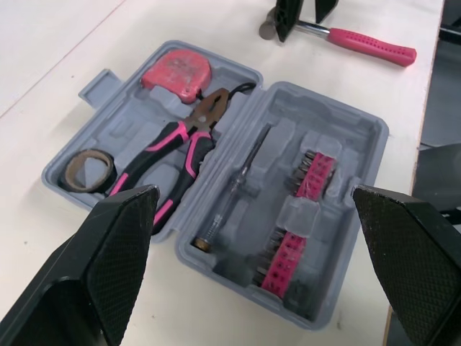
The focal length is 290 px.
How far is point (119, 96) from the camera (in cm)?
27.5
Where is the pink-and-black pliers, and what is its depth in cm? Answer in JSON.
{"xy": [194, 130], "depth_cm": 26.5}
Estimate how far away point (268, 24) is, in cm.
35.7
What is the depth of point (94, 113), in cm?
26.0
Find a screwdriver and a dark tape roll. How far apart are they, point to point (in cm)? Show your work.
Screwdriver: pixel (204, 241), depth ~ 21.5 cm
Dark tape roll: pixel (69, 183), depth ~ 23.3 cm
Difference in the image plane ~ 12.2 cm
Depth difference = 23.3 - 21.5 = 1.8 cm
Straight-line distance = sqrt(difference in the image plane**2 + depth difference**2) = sqrt(12.2**2 + 1.8**2) = 12.3 cm
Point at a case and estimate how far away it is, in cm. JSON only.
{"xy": [307, 120], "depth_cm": 27.4}
